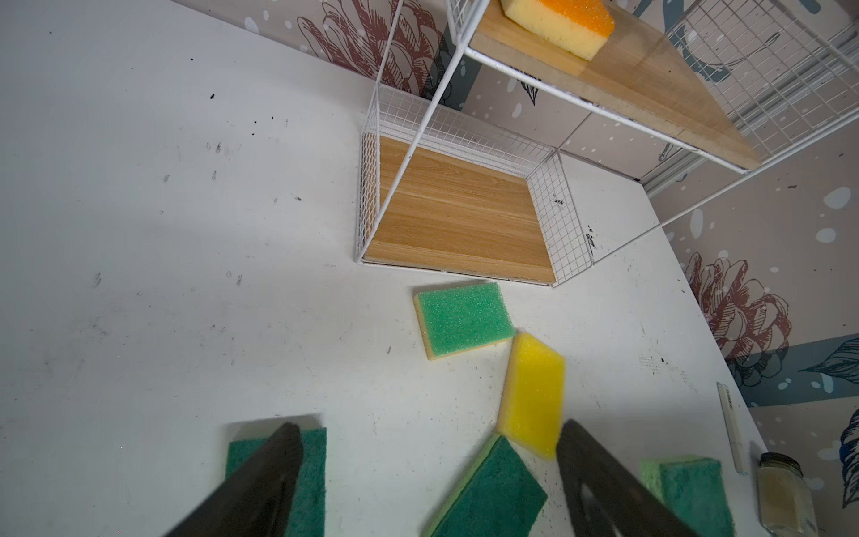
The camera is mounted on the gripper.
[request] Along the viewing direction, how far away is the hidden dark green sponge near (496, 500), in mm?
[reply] It's 278 mm away.
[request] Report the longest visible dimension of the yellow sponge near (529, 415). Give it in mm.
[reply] I'd say 115 mm.
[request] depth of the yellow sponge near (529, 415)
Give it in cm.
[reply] Somewhere near 33.3 cm.
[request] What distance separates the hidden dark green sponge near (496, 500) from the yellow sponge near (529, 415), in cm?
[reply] I'd say 8.7 cm.
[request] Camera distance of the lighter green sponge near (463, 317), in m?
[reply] It's 0.352 m away.
